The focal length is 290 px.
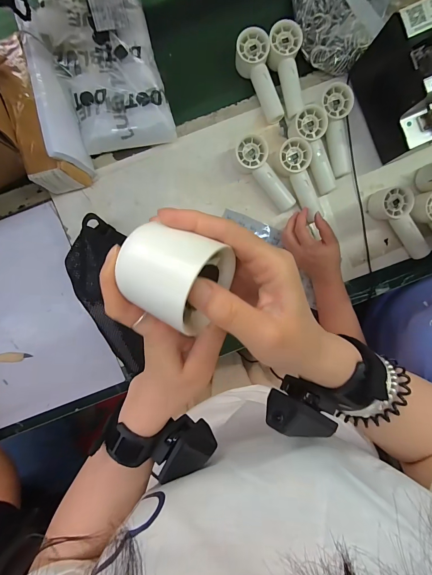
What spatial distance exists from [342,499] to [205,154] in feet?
1.77

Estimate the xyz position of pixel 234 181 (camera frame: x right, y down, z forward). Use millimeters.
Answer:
(36, -203, 555)

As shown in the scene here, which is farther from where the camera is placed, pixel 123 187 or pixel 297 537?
pixel 123 187

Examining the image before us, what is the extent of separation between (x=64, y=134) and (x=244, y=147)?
30.1 centimetres

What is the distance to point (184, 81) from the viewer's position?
0.57 metres

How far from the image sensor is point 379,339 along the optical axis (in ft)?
1.89

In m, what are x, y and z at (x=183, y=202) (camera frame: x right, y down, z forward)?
(-0.062, -0.163, 0.555)

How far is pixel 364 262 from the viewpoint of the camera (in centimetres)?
56.7

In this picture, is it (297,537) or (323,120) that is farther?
(323,120)

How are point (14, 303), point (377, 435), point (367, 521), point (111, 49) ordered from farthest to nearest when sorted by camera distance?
point (14, 303) > point (111, 49) > point (377, 435) > point (367, 521)

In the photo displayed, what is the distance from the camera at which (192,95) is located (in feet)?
1.90

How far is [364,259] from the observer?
1.860ft

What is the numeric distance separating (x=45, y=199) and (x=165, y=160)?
244 millimetres

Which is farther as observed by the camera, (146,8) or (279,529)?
(146,8)

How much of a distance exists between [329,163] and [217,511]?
0.56 m

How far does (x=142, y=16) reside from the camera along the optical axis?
507mm

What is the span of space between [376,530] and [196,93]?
0.68 meters

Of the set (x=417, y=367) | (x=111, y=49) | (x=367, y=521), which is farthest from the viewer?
(x=111, y=49)

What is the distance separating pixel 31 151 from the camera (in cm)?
48.1

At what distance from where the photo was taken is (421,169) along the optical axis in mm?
543

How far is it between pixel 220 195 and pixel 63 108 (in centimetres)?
29.9

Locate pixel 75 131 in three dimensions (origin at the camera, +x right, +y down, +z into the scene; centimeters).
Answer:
(-24.4, -27.1, 50.2)

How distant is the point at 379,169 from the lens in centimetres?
55.2
